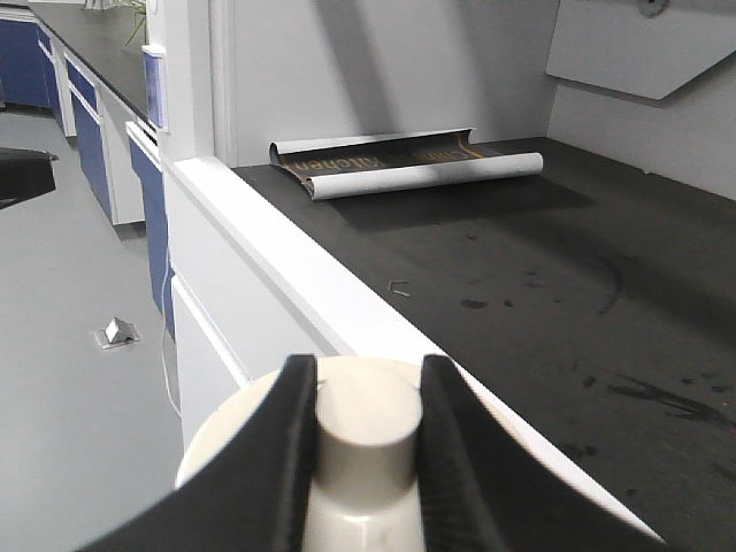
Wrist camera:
distance to the spot at x=516, y=171 minus distance to the spot at x=319, y=382: 32.0 inches
viewer distance to the spot at x=526, y=430: 15.3 inches
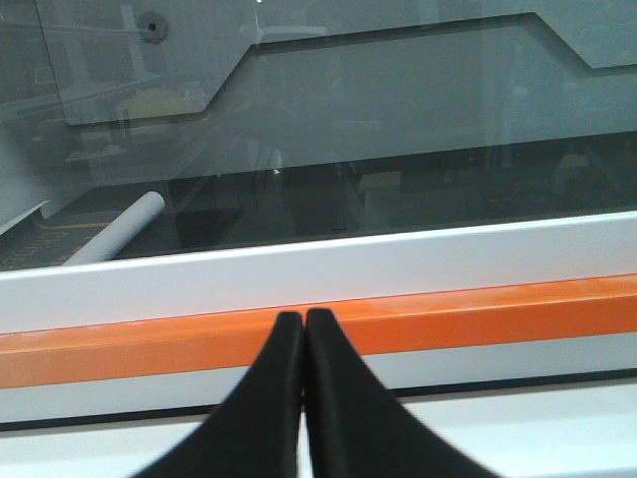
distance to the spot at x=553, y=64 minus distance to the spot at x=100, y=342: 26.0 inches
viewer distance to the spot at x=40, y=469: 11.4 inches
